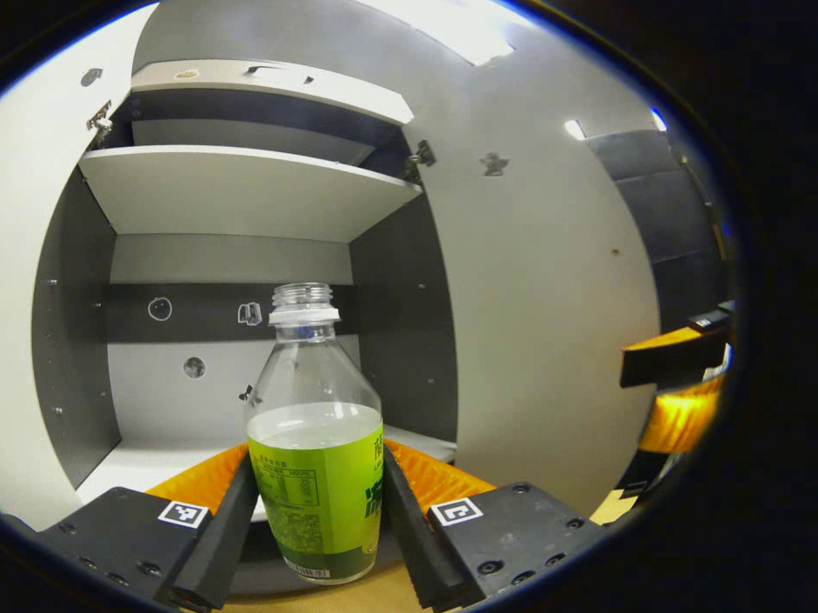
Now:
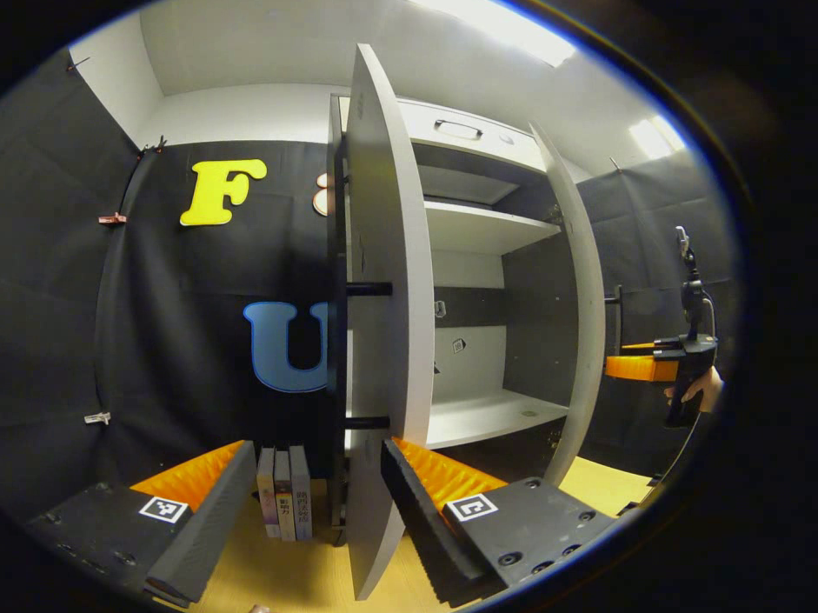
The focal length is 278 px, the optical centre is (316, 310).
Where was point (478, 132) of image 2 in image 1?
[308, 80]
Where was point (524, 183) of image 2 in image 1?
[380, 141]
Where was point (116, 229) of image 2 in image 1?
out of view
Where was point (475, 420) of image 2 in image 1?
hidden
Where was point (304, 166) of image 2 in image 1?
hidden
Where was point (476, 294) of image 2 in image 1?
hidden
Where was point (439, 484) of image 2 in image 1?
on the gripper
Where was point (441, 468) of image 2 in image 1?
on the gripper
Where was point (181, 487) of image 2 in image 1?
on the gripper
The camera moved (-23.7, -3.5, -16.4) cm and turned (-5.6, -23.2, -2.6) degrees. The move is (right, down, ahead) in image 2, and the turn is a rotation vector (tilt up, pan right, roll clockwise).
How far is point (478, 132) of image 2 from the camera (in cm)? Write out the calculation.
In image 1: (308, 80)
Lens distortion: too large to triangulate
Estimated depth ≈ 42.3 cm
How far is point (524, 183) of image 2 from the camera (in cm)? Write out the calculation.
In image 1: (380, 141)
Lens distortion: too large to triangulate
Estimated depth ≈ 50.2 cm
